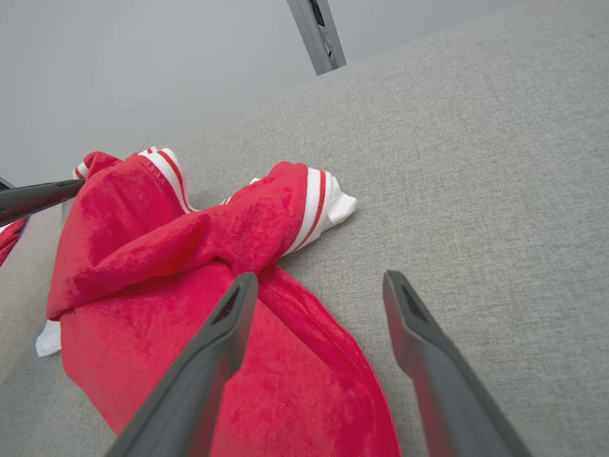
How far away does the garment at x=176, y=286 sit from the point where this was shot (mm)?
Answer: 197 millimeters, roughly.
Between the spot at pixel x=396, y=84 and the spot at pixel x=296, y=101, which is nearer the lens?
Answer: Looks like the spot at pixel x=396, y=84.
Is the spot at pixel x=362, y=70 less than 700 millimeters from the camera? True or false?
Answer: True.
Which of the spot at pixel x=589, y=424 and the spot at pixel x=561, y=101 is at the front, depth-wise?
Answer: The nearer one is the spot at pixel x=589, y=424.
